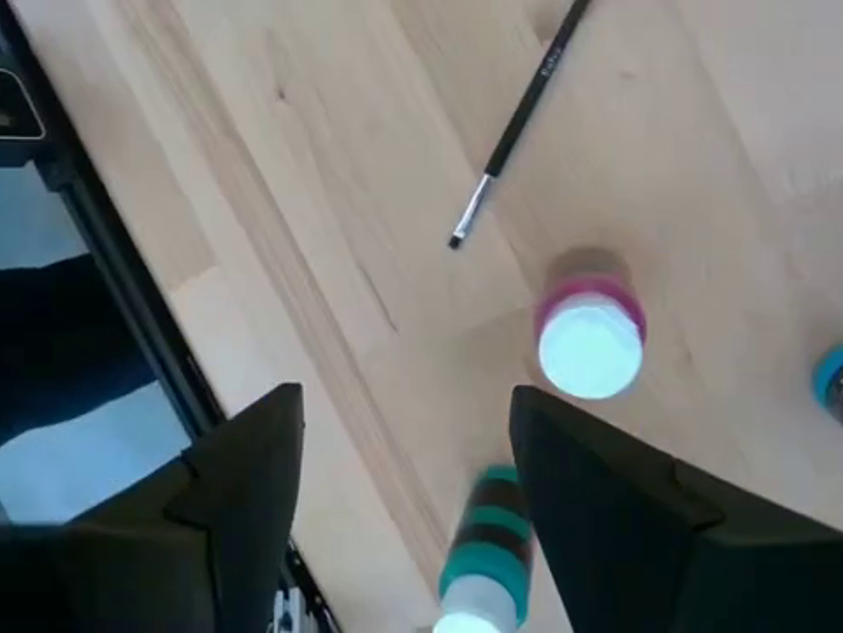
Say the pink bottle @ (590, 338) is blown leftward. Does it drift toward the edge or the middle of the image?
The middle

Does reaching the paintbrush @ (518, 123) with the camera take a longer move than reaching the pink bottle @ (590, 338)?
Yes

If depth is the z coordinate along the optical axis, pointing away from the lens, is the depth of the paintbrush @ (518, 123) lower than that of the pink bottle @ (590, 338)?
No

In a sideways sweep starting at the far right edge of the camera view, does the gripper line up with the paintbrush @ (518, 123) after or before its current spot?
Before

Is the statement 'the pink bottle @ (590, 338) is to the left of the gripper, as the camera sees it' true or false?
False

